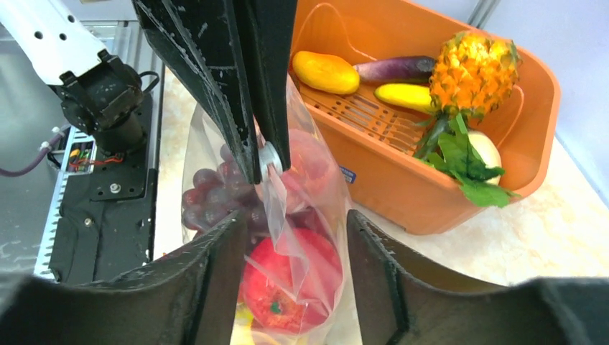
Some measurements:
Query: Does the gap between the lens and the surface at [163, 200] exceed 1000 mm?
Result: no
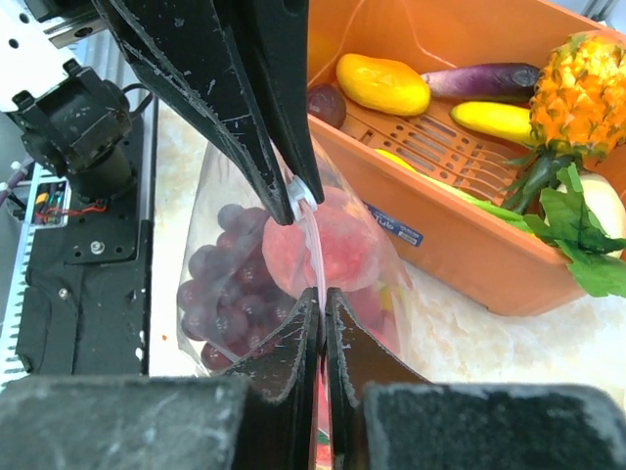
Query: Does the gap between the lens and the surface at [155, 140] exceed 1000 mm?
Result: no
